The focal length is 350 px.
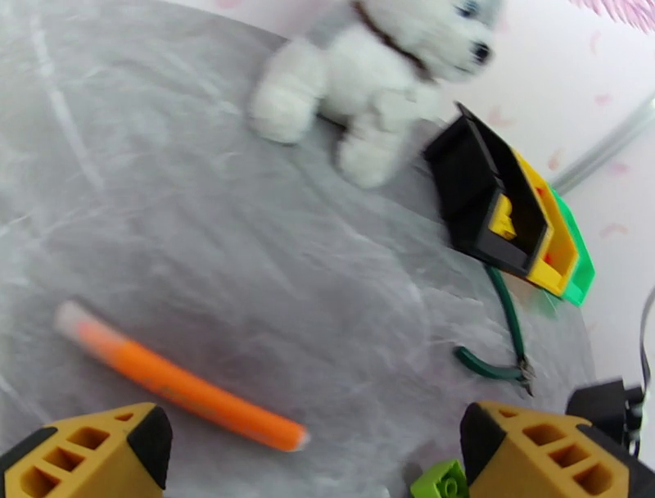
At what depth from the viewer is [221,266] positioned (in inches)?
7.41

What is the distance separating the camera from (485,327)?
11.71 inches

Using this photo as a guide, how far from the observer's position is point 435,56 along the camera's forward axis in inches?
7.26

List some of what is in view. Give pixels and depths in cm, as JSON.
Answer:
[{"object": "green brick", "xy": [441, 482], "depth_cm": 16.6}, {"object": "green-handled pliers", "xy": [513, 326], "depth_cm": 31.9}]

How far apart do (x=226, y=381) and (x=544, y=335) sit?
16.25 inches

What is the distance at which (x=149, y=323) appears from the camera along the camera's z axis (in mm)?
151

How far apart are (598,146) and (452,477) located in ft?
2.58

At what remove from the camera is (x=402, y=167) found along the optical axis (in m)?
0.35

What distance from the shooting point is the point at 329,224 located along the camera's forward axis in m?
0.25

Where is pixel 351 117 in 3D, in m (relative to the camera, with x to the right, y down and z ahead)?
(0.028, -0.116, 0.270)

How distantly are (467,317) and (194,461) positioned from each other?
253 millimetres

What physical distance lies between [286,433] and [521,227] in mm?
353

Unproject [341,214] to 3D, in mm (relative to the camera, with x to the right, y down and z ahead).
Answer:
(18, -32, 262)

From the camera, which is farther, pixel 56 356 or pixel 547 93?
pixel 547 93

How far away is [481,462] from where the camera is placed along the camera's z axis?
75 millimetres

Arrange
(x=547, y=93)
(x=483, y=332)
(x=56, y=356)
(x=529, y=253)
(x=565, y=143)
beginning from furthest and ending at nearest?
1. (x=565, y=143)
2. (x=547, y=93)
3. (x=529, y=253)
4. (x=483, y=332)
5. (x=56, y=356)

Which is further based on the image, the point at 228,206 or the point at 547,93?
the point at 547,93

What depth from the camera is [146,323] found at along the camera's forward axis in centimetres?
15.0
